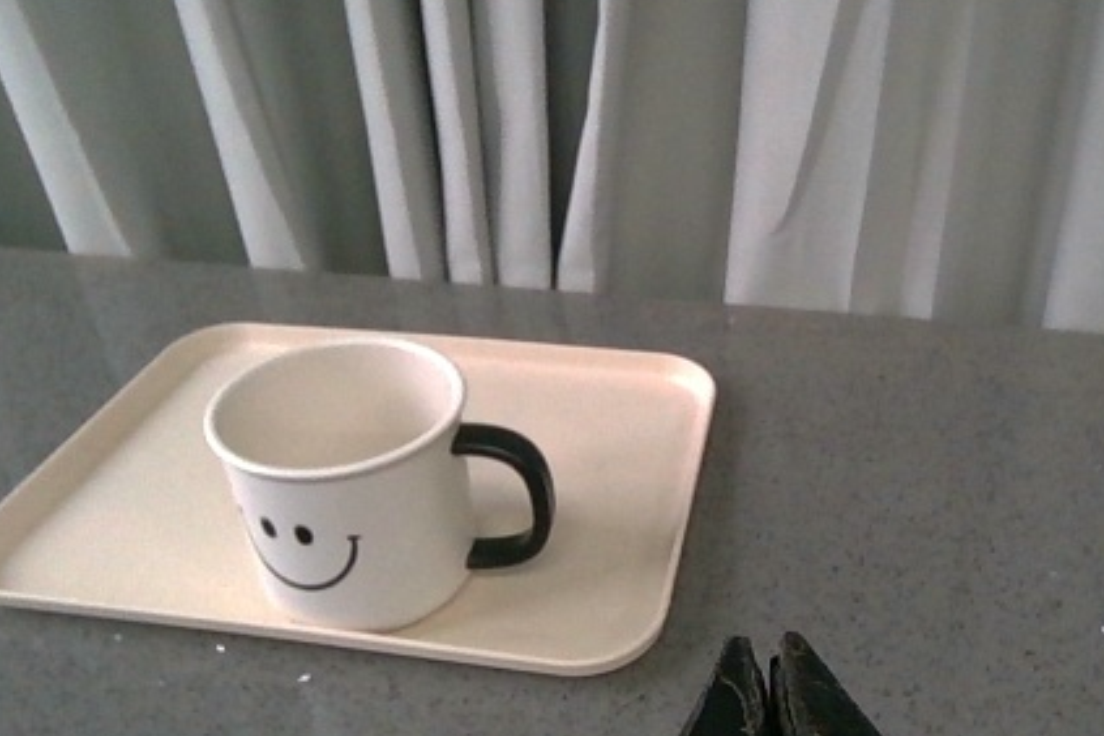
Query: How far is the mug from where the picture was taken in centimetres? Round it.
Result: 44 cm
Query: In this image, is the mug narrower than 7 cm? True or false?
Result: false
